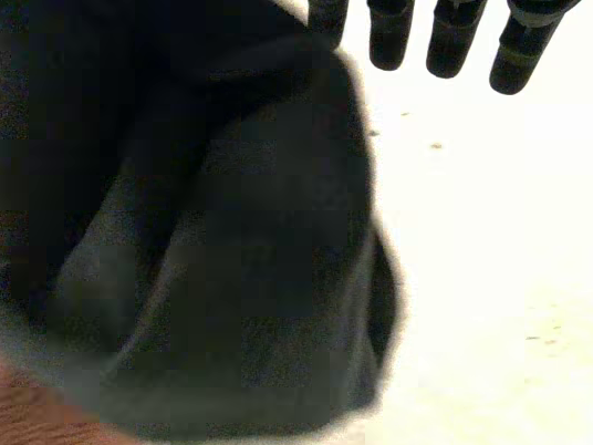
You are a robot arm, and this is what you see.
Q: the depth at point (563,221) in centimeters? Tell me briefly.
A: Around 50.6 cm.
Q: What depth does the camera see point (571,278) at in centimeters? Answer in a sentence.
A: It's about 51.3 cm away.
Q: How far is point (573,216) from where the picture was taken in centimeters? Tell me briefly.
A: 50.4 cm, roughly.
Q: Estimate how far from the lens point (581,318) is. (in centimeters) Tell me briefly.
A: 51.7 cm.
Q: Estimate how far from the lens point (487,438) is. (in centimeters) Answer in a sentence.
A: That's 54.4 cm.
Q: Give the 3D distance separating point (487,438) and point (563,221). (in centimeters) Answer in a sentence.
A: They're about 28.9 cm apart.
